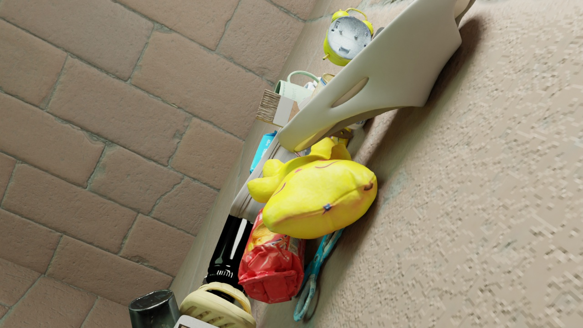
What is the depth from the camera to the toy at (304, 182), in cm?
50.5
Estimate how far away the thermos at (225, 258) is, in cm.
81.6
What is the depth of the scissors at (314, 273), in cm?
50.9
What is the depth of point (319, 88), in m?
0.558
